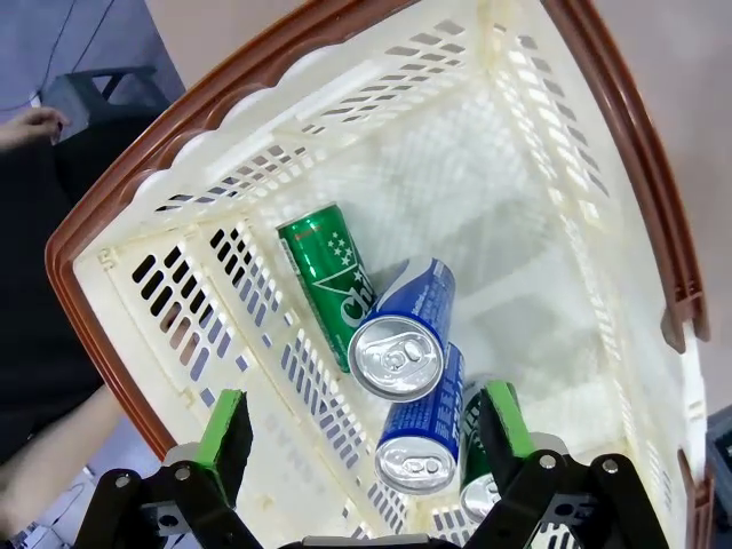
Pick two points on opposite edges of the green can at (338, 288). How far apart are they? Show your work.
Actual size ~ 4.7 cm
Edge pixels: (309, 301), (366, 277)
Size in the image = sqrt((366 - 309)**2 + (301 - 277)**2) = 62 px
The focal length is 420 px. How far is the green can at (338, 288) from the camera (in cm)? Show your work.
Depth = focal length * actual size / size in the image = 420 * 4.7 / 62 = 31.8 cm
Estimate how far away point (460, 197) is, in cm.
31.0
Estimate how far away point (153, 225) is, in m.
0.221
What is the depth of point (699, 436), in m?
0.127
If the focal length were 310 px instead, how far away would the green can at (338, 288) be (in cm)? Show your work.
Depth = focal length * actual size / size in the image = 310 * 4.7 / 62 = 23.5 cm
